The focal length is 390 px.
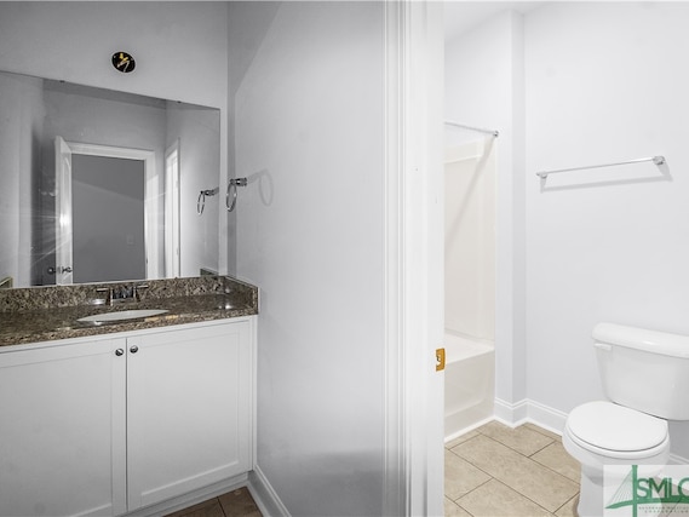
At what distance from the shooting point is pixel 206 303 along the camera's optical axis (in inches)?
78.5

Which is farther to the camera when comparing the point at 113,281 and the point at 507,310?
the point at 507,310

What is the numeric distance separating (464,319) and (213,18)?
244cm

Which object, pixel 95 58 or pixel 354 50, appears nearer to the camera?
pixel 354 50

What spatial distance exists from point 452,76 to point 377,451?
259 centimetres

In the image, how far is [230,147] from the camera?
7.17 feet

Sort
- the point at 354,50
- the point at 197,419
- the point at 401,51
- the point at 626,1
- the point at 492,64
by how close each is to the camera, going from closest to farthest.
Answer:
the point at 401,51, the point at 354,50, the point at 197,419, the point at 626,1, the point at 492,64

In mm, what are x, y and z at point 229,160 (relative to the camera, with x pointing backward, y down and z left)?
(-2202, -553, 651)

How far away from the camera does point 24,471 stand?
140cm

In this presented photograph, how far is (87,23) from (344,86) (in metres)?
1.52

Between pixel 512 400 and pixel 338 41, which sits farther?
pixel 512 400

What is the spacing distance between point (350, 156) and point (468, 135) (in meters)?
1.80

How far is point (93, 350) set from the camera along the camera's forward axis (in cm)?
149

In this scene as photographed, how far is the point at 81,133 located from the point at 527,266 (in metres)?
2.63

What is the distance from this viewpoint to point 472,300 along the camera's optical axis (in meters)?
2.69

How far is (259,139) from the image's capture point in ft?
5.85

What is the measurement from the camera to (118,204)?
6.51 feet

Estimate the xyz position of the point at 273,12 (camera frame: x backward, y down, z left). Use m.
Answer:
(-1.66, -1.04, 0.30)

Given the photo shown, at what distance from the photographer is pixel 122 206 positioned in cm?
200

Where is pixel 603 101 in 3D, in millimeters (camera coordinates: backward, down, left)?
(-2155, -860, -1414)

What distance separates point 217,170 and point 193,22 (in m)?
0.80

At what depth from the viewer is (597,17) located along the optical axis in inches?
85.5

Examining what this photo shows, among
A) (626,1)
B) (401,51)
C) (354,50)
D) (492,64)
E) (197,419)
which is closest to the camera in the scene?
(401,51)
